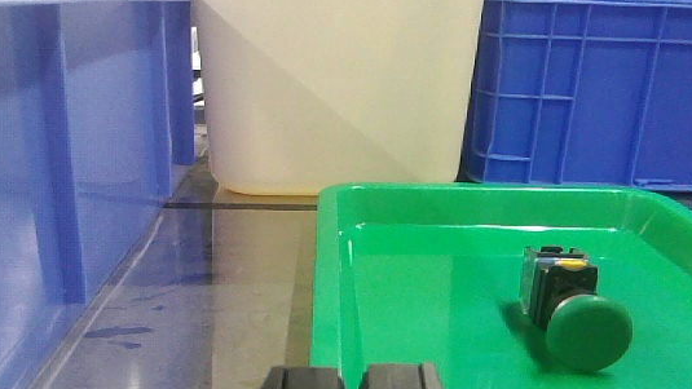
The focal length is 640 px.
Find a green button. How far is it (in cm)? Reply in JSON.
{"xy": [591, 327], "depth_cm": 28.5}
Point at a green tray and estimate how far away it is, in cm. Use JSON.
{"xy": [419, 261], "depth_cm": 42.2}
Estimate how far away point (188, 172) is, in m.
0.601
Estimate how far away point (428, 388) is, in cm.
10.2
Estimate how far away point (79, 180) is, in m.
0.324
